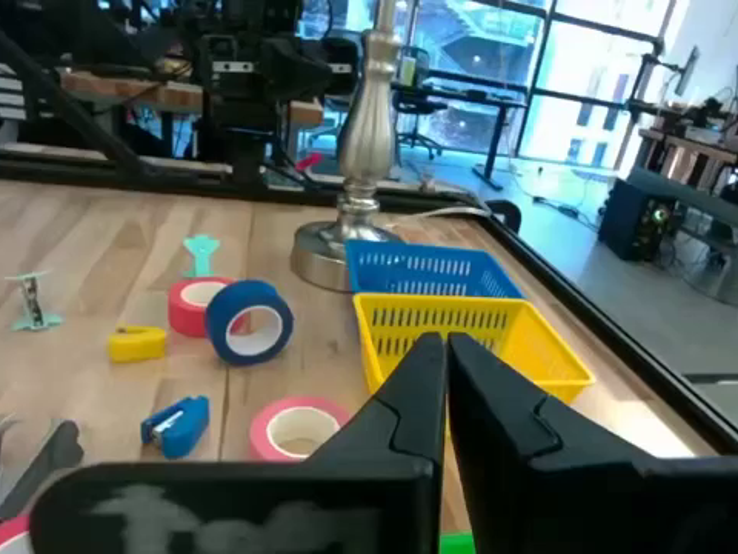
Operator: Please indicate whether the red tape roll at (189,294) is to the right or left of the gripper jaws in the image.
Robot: left
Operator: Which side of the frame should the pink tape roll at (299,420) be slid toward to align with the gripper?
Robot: right
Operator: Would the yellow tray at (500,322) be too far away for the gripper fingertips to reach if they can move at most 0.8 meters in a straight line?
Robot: No
